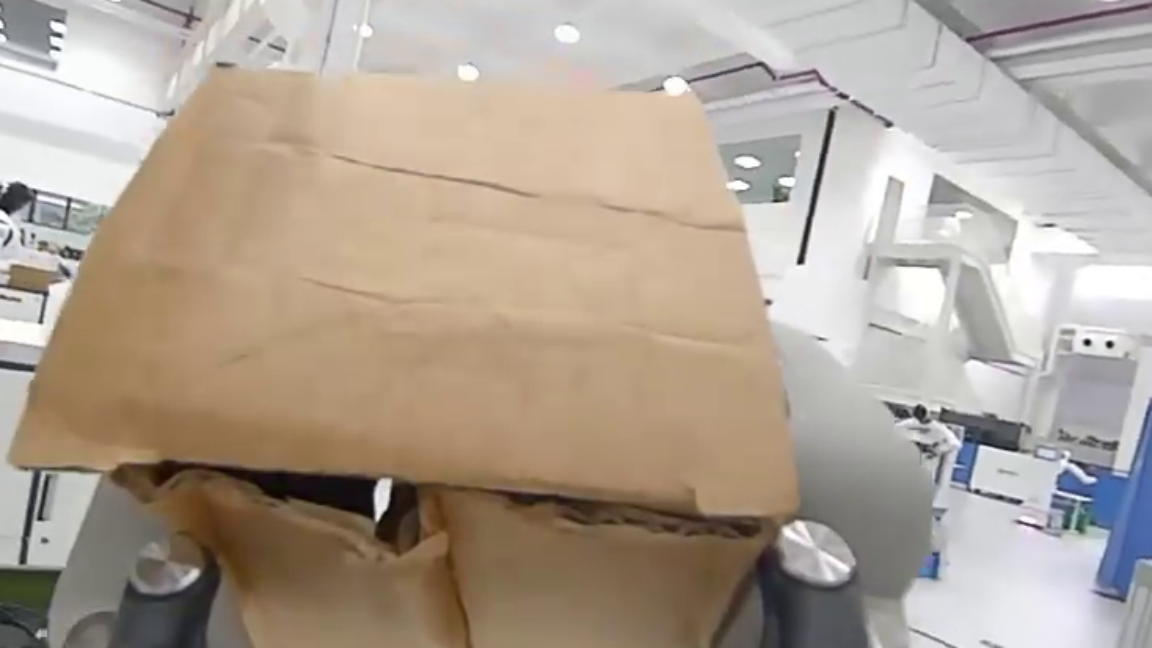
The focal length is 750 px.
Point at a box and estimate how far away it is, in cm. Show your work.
Location: (493, 297)
Endpoints: (45, 350), (788, 434)
Size in pixels = sqrt((788 - 45)^2 + (434 - 350)^2) = 748 px
Real size ≈ 8.1 cm
Depth = focal length * real size / size in pixels = 750 * 8.1 / 748 = 8.1 cm
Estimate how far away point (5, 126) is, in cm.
721.4
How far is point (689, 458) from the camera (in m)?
0.075
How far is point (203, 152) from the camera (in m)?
0.104
